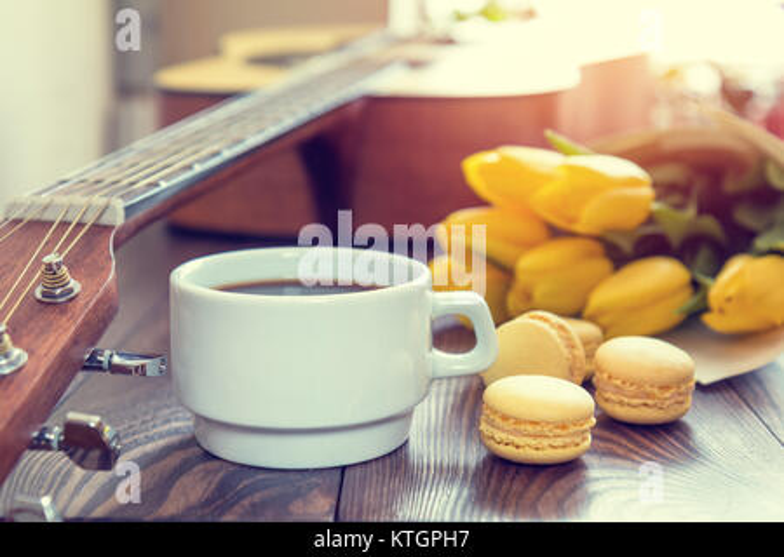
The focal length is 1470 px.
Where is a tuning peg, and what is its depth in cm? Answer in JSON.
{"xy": [81, 441], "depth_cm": 44.6}
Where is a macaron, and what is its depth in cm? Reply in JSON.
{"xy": [537, 420], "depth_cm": 48.9}
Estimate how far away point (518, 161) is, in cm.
62.2
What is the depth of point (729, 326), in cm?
60.7
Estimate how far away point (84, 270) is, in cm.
49.6
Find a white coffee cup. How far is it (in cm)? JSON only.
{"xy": [310, 355], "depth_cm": 47.1}
